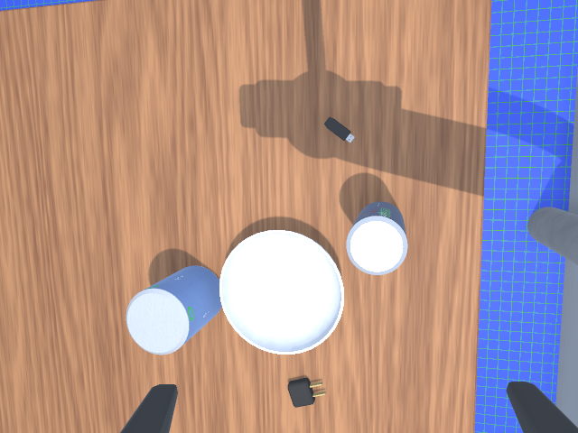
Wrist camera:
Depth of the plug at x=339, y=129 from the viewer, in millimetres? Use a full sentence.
The z-distance from the camera to the plug at x=339, y=129 is 509 mm.
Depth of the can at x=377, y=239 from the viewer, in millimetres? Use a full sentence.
The z-distance from the camera to the can at x=377, y=239 is 388 mm.
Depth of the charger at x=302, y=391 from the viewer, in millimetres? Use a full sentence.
The z-distance from the camera to the charger at x=302, y=391 is 551 mm.
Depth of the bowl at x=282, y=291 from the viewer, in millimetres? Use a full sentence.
The z-distance from the camera to the bowl at x=282, y=291 is 552 mm.
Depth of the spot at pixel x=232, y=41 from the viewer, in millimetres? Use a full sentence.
The z-distance from the camera to the spot at pixel x=232, y=41 is 529 mm.
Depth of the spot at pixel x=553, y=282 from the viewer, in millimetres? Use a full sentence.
The z-distance from the camera to the spot at pixel x=553, y=282 is 1098 mm.
